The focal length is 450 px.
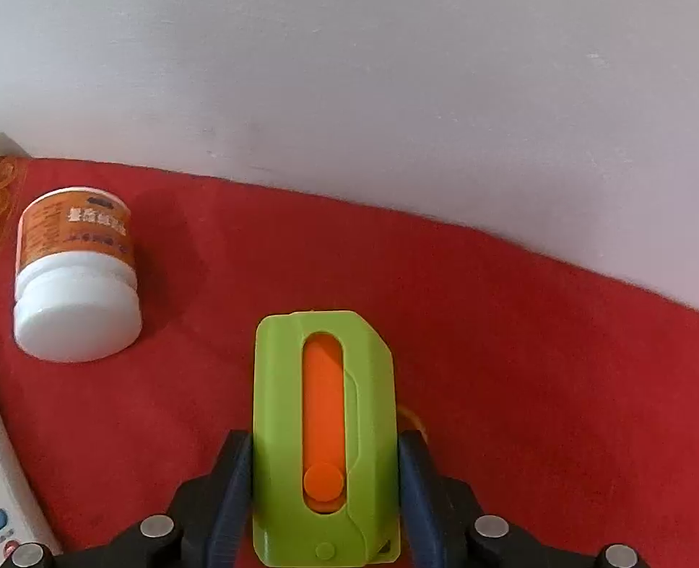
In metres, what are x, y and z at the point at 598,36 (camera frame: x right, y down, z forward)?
(0.060, -0.061, 0.083)

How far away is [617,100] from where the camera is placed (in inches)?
3.78

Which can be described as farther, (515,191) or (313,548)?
(515,191)

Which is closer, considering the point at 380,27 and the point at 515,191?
the point at 380,27

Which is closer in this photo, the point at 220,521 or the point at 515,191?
the point at 220,521

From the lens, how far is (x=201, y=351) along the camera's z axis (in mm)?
139

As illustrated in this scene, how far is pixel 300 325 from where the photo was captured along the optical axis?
0.12m

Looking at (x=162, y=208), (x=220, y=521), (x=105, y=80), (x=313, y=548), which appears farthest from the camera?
(x=162, y=208)

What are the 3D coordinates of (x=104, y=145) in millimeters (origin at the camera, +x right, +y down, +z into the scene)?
(-100, -59, 158)

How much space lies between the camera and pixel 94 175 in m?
0.17

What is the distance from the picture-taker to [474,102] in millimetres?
112

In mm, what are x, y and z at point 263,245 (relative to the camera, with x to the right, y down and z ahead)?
(-31, -14, 157)

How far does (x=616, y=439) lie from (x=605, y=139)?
10.2 cm

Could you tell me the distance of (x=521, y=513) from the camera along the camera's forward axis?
0.12m

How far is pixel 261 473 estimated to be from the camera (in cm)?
10.4

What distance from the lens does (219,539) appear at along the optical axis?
0.231 feet

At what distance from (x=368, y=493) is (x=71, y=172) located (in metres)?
0.18

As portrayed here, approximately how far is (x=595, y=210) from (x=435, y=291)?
2.52 inches

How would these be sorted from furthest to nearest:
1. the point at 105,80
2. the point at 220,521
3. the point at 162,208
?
the point at 162,208 → the point at 105,80 → the point at 220,521

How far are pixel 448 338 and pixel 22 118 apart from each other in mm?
195

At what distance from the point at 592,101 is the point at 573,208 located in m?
0.04

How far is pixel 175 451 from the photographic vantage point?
0.405 ft
